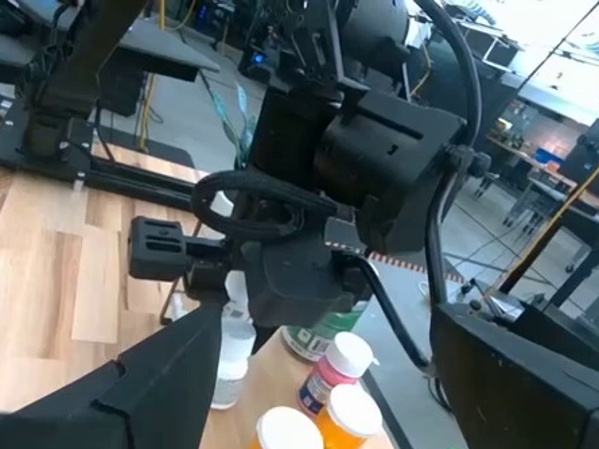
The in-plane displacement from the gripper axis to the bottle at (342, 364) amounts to 3 centimeters right and 17 centimeters down.
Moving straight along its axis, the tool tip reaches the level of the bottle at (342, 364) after 21 centimeters.
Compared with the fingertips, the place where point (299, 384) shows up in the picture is lower.
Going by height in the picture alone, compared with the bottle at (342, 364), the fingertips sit higher.
